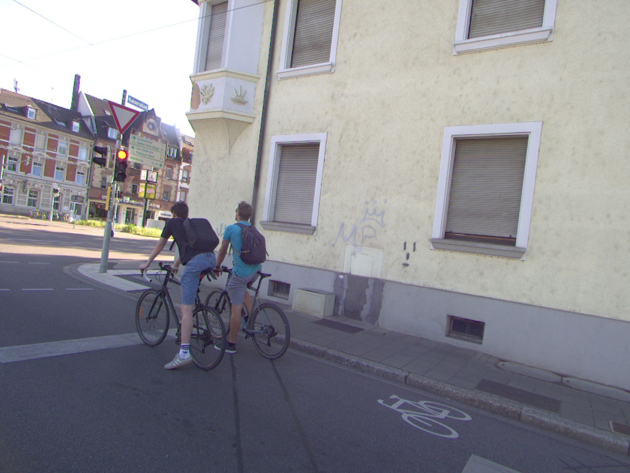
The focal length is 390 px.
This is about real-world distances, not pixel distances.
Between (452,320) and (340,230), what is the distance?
8.90 feet

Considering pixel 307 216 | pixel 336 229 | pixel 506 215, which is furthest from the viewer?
pixel 307 216

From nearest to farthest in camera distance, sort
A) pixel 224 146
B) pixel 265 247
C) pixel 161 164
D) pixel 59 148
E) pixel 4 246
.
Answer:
pixel 265 247 → pixel 224 146 → pixel 161 164 → pixel 4 246 → pixel 59 148

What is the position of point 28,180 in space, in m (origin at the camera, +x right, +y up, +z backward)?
(-35.54, 6.66, -50.89)

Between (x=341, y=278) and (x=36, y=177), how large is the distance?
5749cm

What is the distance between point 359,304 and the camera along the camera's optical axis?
24.2ft

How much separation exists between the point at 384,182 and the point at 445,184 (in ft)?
3.88

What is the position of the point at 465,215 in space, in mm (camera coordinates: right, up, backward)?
(2612, 342, -6584)

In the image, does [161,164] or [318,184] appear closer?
[318,184]

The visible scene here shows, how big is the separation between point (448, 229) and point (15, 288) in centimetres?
794

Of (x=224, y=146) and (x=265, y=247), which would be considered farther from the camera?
(x=224, y=146)

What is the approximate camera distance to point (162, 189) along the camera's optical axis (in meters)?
66.0

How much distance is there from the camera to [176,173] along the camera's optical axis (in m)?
67.8

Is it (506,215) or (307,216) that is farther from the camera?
(307,216)

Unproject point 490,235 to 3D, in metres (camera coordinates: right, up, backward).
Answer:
(2.94, 0.02, -6.34)

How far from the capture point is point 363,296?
7330 millimetres

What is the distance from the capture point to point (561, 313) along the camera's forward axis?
5.48 meters

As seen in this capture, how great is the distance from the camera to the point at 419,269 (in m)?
6.84

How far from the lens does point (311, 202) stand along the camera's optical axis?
8.48 metres

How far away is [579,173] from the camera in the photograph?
5.55m

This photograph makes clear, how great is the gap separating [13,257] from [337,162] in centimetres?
984

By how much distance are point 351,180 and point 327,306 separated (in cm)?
244

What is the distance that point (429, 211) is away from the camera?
22.4 ft
